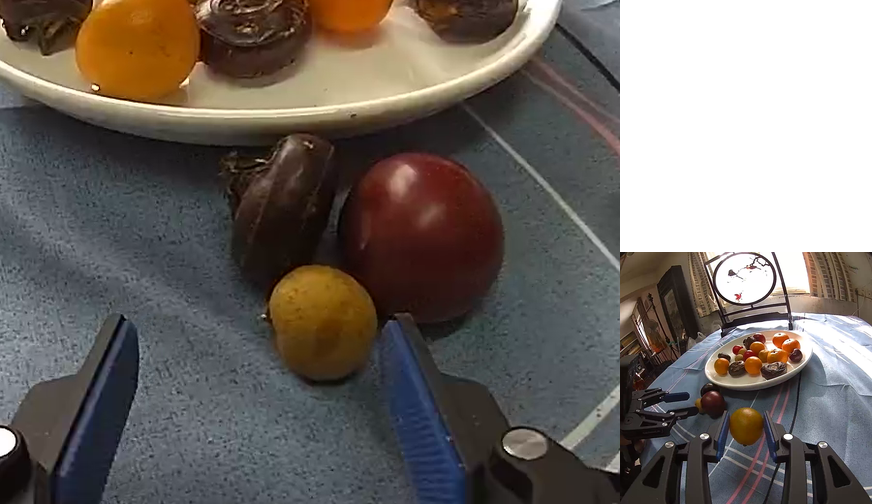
Question: what is distance of point [605, 390] to the camera
Round it.
Answer: About 14 cm.

Question: So how far away from us is the small yellow-green fruit near [323, 323] in this picture? Round it.
Answer: About 13 cm.

Question: Could you check if point [118, 459] is closer to the camera than 30 cm? Yes or no?
Answer: Yes.

Question: Please tell me whether point [147, 206] or point [393, 264] is farther from the camera.
Answer: Point [147, 206].

